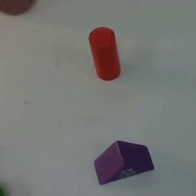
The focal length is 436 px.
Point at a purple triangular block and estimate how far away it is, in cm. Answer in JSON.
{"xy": [123, 161], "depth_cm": 42.1}
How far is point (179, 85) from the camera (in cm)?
50.9
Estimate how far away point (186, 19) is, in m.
0.56
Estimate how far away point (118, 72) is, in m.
0.52
